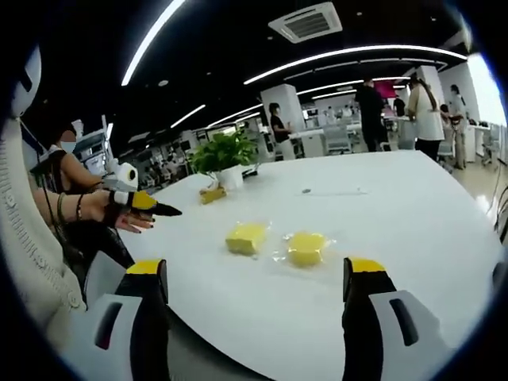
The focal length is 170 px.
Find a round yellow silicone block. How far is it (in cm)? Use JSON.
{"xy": [306, 248], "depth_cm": 30.8}
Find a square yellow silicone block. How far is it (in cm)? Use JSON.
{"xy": [246, 237], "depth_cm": 40.0}
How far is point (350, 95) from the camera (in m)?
4.611
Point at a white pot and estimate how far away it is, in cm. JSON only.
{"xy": [232, 178], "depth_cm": 90.2}
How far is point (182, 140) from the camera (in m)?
5.422
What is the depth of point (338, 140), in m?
2.783
